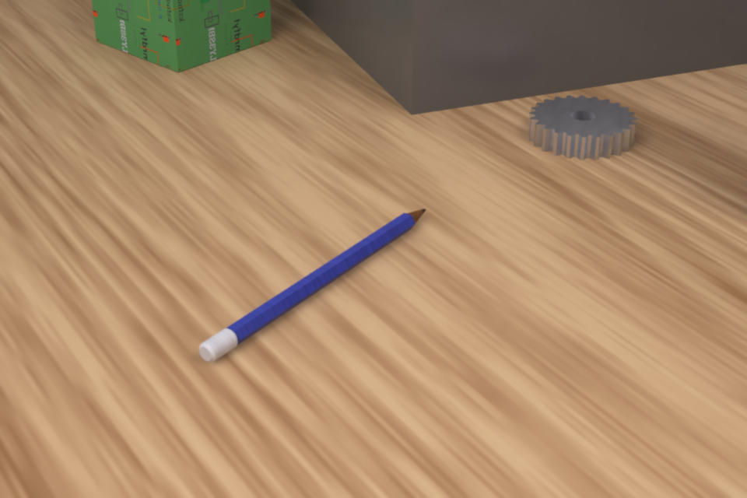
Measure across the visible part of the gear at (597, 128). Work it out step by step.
Actual size ≈ 4.9 cm
Edges: (528, 124), (635, 131)
Apparent size = sqrt((635 - 528)^2 + (131 - 124)^2) = 107 px
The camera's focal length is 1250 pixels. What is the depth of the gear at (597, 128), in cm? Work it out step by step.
Distance = focal length * actual size / apparent size = 1250 * 4.9 / 107 = 57.2 cm
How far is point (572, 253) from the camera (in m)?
0.499
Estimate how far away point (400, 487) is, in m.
0.374
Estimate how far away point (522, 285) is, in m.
0.477
